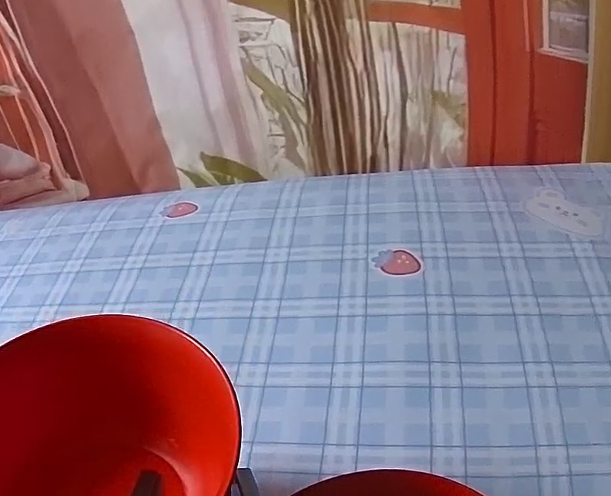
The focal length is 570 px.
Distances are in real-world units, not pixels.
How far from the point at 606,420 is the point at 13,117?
60.5 cm

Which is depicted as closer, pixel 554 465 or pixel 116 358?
pixel 116 358

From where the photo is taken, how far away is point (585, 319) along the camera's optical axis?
1.027ft

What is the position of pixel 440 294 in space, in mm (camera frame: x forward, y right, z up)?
(343, 82, -26)

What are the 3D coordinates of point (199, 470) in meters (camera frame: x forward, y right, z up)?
(0.169, -0.032, -0.069)

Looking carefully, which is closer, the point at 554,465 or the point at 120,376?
the point at 120,376

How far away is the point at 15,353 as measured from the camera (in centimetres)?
17.8

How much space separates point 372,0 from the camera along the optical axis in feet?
1.458

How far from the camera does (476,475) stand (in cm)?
24.6

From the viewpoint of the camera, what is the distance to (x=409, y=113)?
50.1 centimetres

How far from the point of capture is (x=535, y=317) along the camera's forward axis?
31.9cm

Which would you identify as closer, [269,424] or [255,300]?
[269,424]

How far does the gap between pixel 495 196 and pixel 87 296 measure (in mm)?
309

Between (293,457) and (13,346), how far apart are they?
14.8 centimetres

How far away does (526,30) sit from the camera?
16.84 inches

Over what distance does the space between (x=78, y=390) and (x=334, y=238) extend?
242 mm

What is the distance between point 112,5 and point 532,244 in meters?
0.402

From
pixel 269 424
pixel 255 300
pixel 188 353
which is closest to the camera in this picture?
pixel 188 353

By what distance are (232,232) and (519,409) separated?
24.1 centimetres

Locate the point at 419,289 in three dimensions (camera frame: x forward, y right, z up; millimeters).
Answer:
(350, 70, -24)

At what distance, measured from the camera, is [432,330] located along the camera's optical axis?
32.1 cm

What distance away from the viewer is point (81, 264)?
41.8cm

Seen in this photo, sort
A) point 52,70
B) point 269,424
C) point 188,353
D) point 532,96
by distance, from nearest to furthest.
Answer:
1. point 188,353
2. point 269,424
3. point 532,96
4. point 52,70
